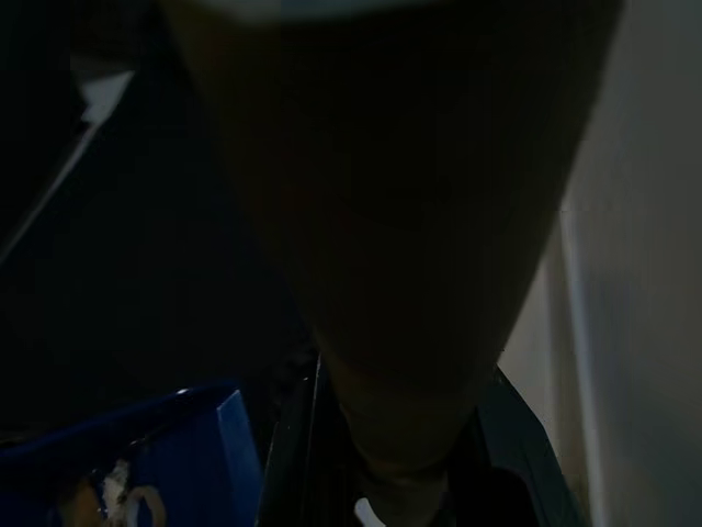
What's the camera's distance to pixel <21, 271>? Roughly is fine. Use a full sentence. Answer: Pixel <21, 271> appears at a camera distance of 81 cm.
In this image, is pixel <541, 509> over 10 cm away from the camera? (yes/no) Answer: no
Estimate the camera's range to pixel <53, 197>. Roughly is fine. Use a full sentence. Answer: Pixel <53, 197> has a depth from the camera of 88 cm.
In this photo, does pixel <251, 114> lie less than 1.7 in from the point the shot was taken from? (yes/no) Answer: no
